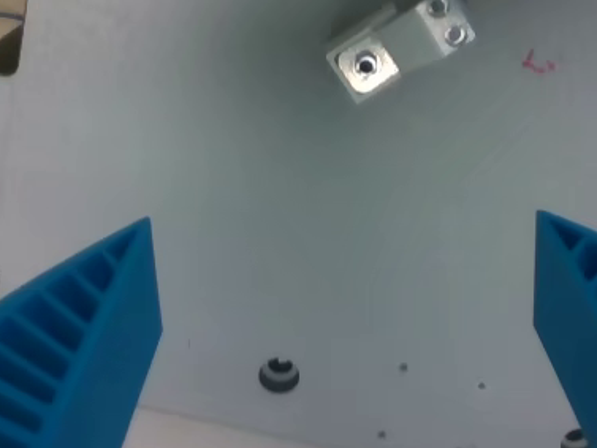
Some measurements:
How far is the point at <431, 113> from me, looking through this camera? 14.9 inches.
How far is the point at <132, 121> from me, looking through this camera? 15.1 inches.
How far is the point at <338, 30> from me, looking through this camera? 14.4 inches.
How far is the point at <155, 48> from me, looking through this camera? 14.6 inches.
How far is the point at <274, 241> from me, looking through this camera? 15.9 inches.
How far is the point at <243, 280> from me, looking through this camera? 16.2 inches.
